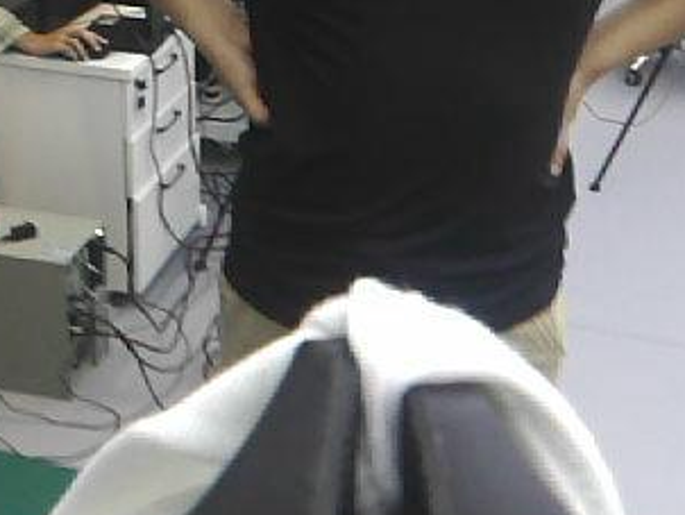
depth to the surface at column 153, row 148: 2.47 meters
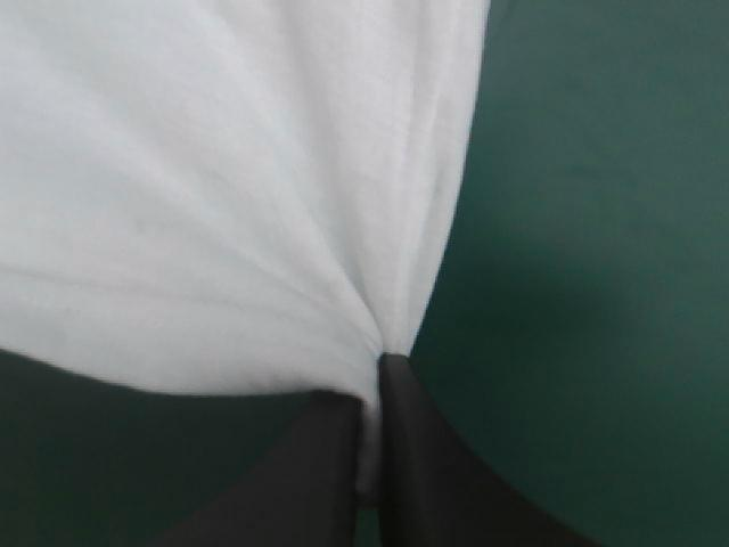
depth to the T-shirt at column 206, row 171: 0.14 meters
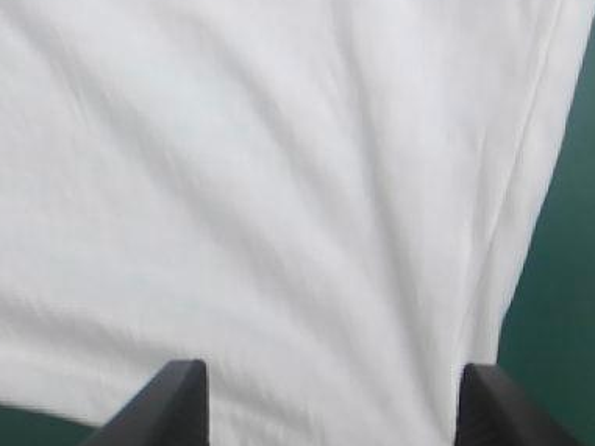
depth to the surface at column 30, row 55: 0.25 meters
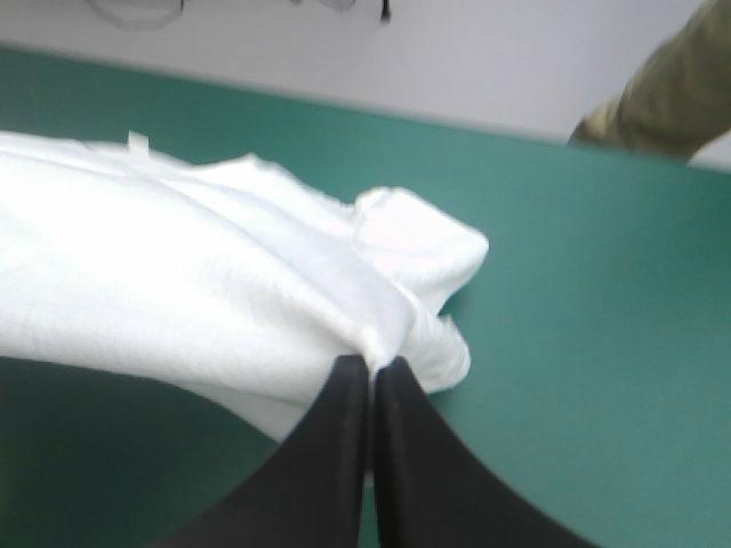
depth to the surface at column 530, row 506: 0.07 meters
